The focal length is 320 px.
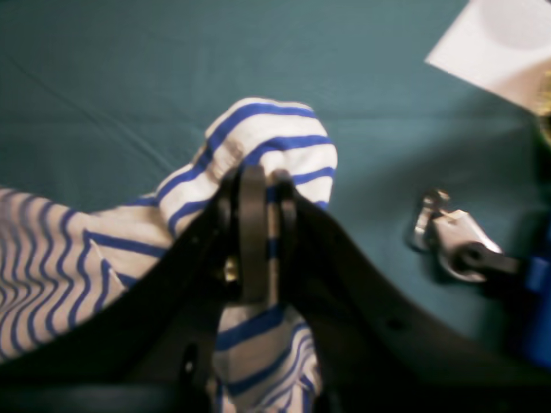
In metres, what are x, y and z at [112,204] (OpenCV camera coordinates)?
(-0.150, -0.002, 0.283)

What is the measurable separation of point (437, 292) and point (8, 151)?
415 millimetres

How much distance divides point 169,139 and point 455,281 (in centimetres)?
25.3

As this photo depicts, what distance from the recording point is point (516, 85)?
229 millimetres

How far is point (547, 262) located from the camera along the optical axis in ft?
0.614

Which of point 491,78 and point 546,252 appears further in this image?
point 491,78

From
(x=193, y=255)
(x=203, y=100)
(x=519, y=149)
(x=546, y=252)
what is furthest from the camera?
(x=203, y=100)

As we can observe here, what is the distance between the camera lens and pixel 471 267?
0.198 m

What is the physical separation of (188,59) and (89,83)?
106 millimetres

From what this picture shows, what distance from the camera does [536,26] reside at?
231 mm

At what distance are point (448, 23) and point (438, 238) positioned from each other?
6.48 inches

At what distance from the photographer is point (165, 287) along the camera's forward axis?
0.066m

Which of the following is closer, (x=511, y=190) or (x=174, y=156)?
(x=511, y=190)

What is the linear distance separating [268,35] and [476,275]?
9.52 inches

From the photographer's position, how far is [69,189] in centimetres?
29.3

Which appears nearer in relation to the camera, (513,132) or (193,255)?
(193,255)

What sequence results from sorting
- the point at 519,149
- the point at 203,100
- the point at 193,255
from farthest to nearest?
1. the point at 203,100
2. the point at 519,149
3. the point at 193,255

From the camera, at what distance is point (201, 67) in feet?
0.912

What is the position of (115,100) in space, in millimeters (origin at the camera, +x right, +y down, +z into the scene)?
(-152, -101, 292)

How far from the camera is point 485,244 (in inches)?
7.85

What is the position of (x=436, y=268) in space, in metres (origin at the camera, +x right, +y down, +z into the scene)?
(0.114, 0.044, 0.227)

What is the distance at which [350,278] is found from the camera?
0.068 meters

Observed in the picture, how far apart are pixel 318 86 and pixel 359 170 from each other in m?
0.077
